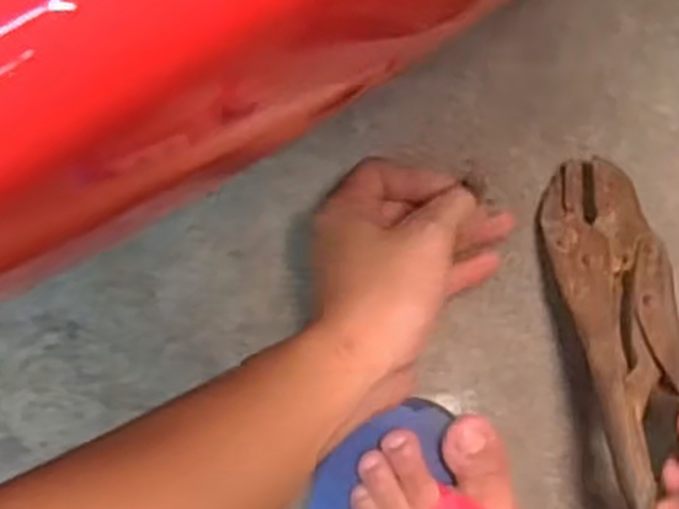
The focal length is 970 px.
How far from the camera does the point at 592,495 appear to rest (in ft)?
1.868

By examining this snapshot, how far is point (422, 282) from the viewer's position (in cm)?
45.8

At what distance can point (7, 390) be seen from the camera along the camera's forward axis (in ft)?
2.071

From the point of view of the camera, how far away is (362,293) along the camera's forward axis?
449mm

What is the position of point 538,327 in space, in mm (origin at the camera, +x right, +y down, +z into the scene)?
(119, 44, 569)

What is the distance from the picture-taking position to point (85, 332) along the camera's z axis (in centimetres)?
62.5

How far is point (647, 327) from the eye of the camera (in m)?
0.498

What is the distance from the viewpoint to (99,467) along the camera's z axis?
0.366 metres

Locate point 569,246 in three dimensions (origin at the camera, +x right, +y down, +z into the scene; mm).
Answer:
(129, -5, 532)

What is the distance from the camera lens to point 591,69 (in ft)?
1.803

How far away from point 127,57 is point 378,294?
294 mm

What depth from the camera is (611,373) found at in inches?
19.64

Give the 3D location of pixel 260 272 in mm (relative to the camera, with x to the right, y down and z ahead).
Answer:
(-43, 12, 592)
